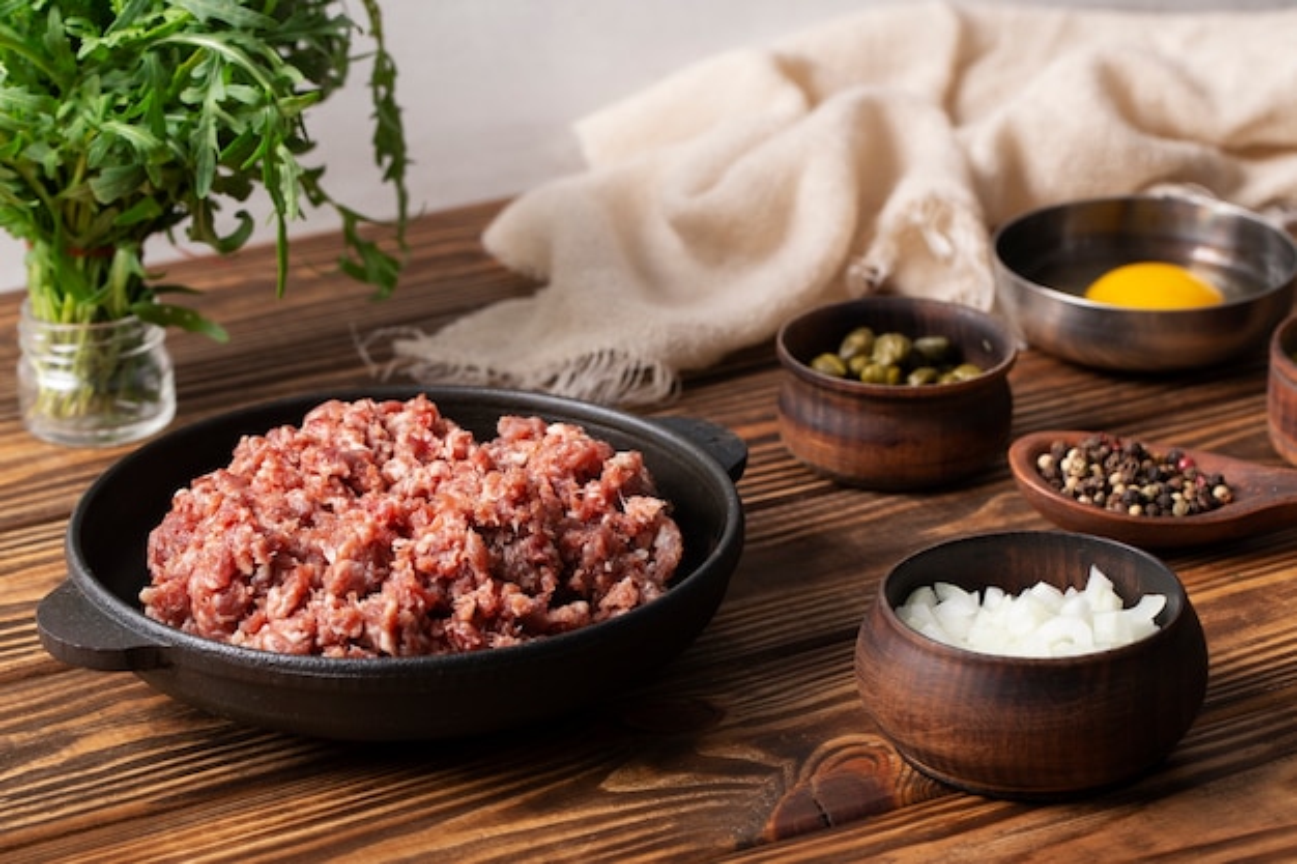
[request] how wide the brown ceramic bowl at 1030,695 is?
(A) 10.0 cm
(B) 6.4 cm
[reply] (A)
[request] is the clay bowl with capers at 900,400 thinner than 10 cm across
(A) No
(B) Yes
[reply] (B)
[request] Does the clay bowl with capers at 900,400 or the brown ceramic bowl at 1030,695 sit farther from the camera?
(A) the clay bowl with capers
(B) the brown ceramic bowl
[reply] (A)
